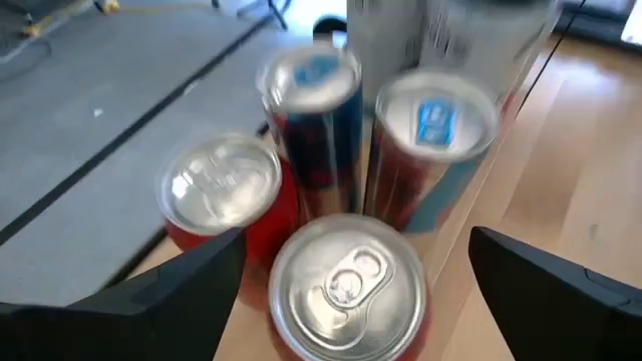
The point at (185, 331) closer than 10 centimetres to the lens? Reply YES or NO. Answer: YES.
Does the camera see the point at (209, 152) at a greater distance than the point at (41, 177)? Reply YES or NO. Answer: NO.
I want to know how far the point at (41, 177) is from the point at (181, 126). Give it in cm. Round it. Use a full sentence. Answer: The distance separating the point at (41, 177) and the point at (181, 126) is roughly 64 centimetres.
Compare the point at (208, 46) with the point at (181, 126): which one is closer to the camera? Use a full sentence. Answer: Of the two, the point at (208, 46) and the point at (181, 126), the one nearest the camera is the point at (181, 126).
the depth at the point at (383, 48)? Give it in cm. Round it. Use a full sentence. Answer: The point at (383, 48) appears at a camera distance of 22 centimetres.
Please determine how far apart the point at (383, 48) and the point at (209, 152) are. Give it in cm. Round it. Use a full sentence. Answer: A straight line from the point at (383, 48) to the point at (209, 152) would be 14 centimetres long.
